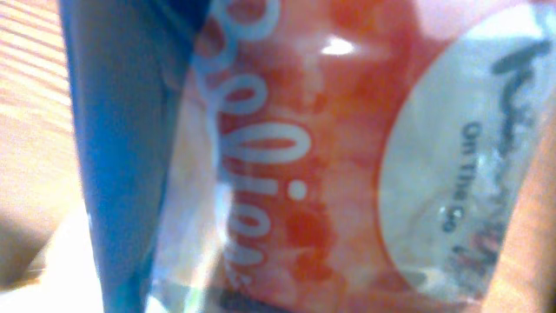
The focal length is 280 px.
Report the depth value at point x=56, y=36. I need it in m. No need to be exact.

About 0.22 m.

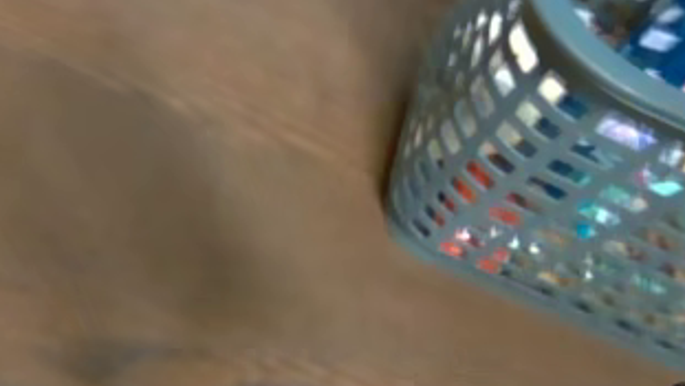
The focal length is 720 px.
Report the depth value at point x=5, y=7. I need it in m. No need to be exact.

About 0.56 m.

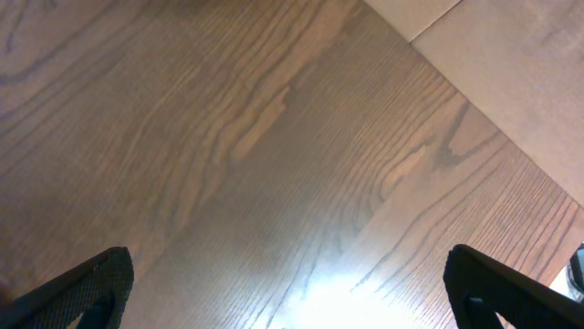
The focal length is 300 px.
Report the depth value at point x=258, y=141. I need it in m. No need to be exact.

About 0.38 m.

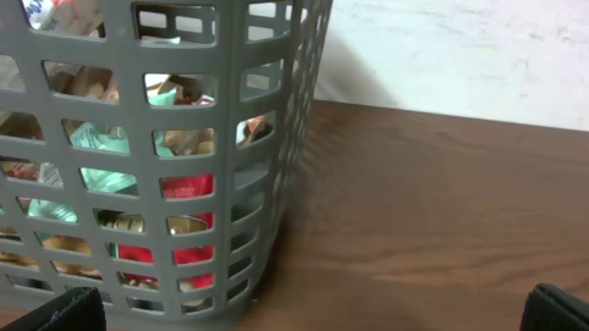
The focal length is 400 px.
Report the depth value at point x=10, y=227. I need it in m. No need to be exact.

About 0.22 m.

